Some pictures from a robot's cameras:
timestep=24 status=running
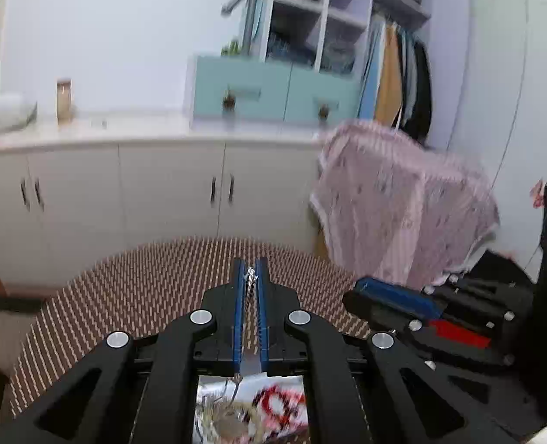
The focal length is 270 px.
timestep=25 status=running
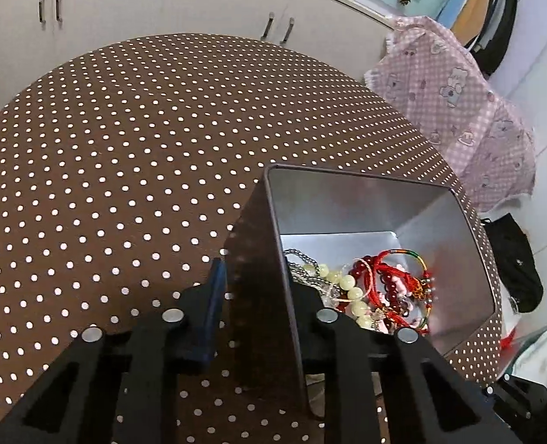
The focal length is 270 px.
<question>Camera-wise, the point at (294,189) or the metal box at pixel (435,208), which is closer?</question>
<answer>the point at (294,189)</answer>
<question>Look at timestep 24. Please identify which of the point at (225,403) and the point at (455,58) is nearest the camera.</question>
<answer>the point at (225,403)</answer>
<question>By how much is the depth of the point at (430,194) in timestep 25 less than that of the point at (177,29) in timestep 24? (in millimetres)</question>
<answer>796 mm</answer>
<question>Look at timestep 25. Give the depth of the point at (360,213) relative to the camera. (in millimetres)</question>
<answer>roughly 158 mm</answer>
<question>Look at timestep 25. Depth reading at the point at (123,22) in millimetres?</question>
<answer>roughly 542 mm</answer>
